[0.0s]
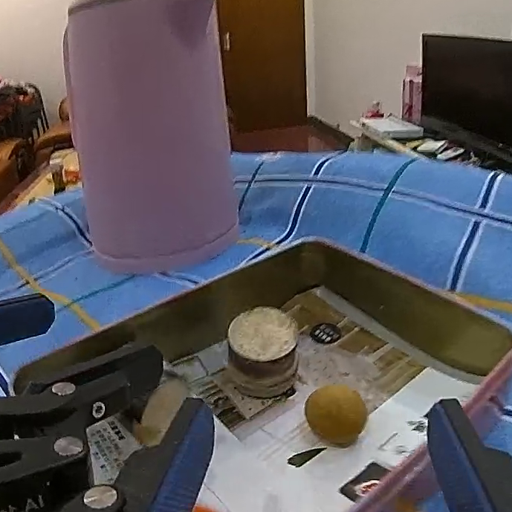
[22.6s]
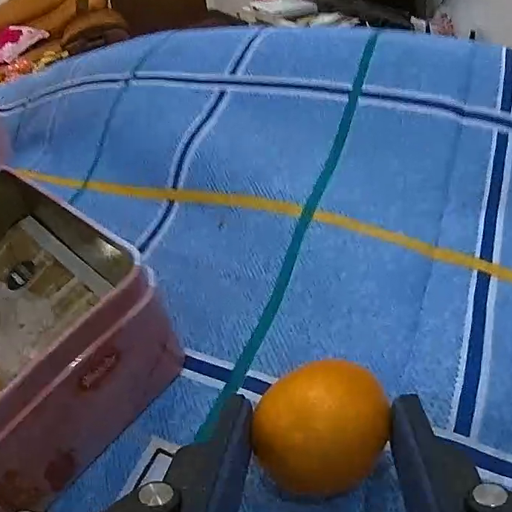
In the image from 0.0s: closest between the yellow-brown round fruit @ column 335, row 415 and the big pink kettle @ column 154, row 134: yellow-brown round fruit
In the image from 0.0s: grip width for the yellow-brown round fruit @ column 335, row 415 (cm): 2.8
